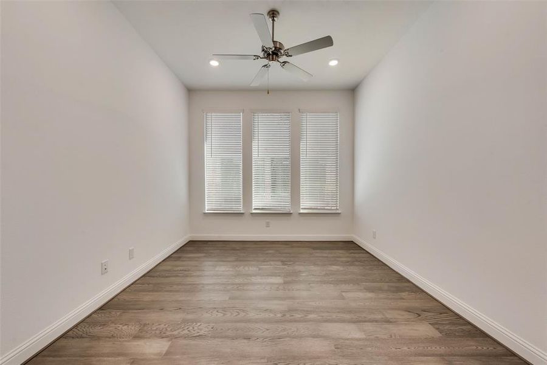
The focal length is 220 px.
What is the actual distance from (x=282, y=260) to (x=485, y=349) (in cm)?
210

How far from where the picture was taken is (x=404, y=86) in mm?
2561

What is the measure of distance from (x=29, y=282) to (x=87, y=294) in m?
0.54

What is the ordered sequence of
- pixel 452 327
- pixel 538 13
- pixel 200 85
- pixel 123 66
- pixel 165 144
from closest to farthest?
pixel 538 13
pixel 452 327
pixel 123 66
pixel 165 144
pixel 200 85

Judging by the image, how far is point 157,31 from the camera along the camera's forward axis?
2471mm

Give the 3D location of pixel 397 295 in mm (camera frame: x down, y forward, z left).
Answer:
(1096, 2123, -1208)

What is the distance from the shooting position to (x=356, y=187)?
4.02 metres

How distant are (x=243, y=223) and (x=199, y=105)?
7.80 ft

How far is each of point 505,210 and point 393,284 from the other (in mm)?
1303

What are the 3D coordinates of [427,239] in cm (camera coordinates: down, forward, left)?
(57, 217, -153)

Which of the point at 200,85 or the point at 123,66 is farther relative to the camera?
the point at 200,85

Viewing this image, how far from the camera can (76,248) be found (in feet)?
5.59

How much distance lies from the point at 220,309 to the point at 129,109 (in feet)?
7.28

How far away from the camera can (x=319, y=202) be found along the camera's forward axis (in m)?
4.14

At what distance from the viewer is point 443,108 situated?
1968 millimetres

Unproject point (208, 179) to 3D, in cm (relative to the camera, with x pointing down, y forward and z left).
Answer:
(-6, 418, 124)

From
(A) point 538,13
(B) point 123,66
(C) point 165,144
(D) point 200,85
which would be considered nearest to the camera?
(A) point 538,13

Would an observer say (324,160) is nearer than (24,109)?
No

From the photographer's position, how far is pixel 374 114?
330 centimetres

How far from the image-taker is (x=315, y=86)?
3945mm

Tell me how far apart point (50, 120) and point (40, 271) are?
1009 millimetres

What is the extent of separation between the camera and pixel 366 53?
2.93m

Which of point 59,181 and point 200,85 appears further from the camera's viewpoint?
point 200,85
